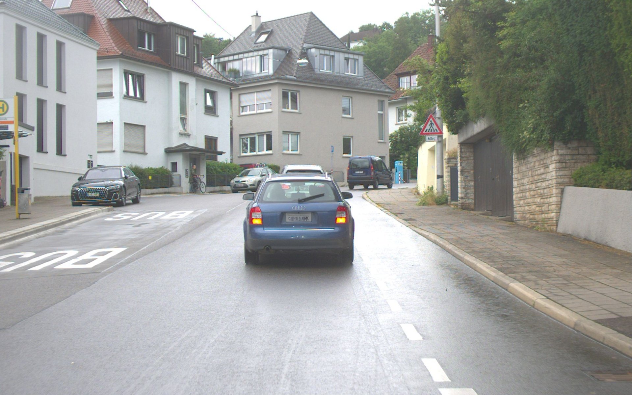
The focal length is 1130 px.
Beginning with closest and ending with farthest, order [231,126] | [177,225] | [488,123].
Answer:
1. [177,225]
2. [488,123]
3. [231,126]

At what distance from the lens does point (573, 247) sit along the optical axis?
18.6 meters

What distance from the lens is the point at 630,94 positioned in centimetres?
1890

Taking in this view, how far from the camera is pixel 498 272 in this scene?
1531 cm

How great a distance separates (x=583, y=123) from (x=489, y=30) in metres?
5.77

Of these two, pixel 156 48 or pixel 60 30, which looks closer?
pixel 60 30

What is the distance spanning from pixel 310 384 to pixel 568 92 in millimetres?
14821

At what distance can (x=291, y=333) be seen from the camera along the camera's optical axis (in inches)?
423

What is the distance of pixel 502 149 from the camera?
3204cm

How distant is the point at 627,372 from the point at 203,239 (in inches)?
585

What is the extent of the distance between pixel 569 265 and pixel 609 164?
5949mm

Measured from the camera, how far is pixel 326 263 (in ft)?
58.0

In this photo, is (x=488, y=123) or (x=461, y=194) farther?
(x=461, y=194)

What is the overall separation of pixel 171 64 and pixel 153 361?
58.8 m

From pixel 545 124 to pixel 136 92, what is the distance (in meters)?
44.0

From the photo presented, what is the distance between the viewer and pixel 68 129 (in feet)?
168

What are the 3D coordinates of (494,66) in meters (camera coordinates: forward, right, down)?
(26.66, 4.27, -2.99)

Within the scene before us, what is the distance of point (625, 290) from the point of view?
506 inches

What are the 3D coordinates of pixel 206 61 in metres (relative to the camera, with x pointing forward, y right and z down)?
(72.85, -6.92, -8.48)

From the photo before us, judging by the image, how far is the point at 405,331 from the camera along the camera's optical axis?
35.1ft

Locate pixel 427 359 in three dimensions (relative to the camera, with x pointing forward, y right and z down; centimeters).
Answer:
(924, 93, 136)

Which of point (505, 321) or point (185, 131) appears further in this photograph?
point (185, 131)

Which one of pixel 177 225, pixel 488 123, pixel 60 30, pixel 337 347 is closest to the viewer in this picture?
pixel 337 347
